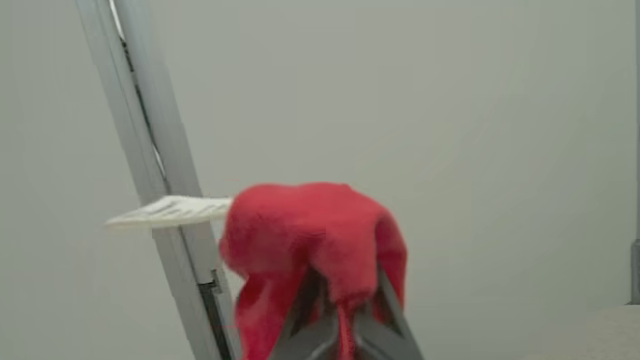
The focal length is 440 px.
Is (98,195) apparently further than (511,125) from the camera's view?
No

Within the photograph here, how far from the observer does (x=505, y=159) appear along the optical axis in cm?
81.2

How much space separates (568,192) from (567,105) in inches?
7.05

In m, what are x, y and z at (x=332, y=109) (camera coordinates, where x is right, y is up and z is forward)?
(0.019, 0.097, 0.648)

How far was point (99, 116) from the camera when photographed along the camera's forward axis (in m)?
0.517

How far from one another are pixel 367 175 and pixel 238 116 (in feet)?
0.689

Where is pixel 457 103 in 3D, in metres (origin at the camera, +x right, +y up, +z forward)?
(0.231, 0.127, 0.750)

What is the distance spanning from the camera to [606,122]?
3.119 ft

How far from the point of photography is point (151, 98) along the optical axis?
54.2cm

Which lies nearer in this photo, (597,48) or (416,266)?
(416,266)

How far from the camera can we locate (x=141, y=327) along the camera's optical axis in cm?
53.8

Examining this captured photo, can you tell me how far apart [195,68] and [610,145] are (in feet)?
2.940

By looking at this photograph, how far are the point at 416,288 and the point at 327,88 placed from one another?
35.6 cm

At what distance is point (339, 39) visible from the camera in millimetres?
647

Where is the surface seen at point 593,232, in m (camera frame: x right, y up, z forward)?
(0.626, -0.118, 0.963)

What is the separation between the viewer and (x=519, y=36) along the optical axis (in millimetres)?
805

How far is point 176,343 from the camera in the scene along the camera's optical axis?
1.834ft

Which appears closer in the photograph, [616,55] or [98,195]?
[98,195]

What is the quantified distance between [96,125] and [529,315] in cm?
84.4

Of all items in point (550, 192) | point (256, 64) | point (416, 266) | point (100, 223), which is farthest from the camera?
point (550, 192)

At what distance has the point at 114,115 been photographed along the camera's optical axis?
0.524 meters

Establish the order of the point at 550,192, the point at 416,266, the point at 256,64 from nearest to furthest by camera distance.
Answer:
the point at 256,64 → the point at 416,266 → the point at 550,192

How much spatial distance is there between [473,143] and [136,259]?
56.3 cm
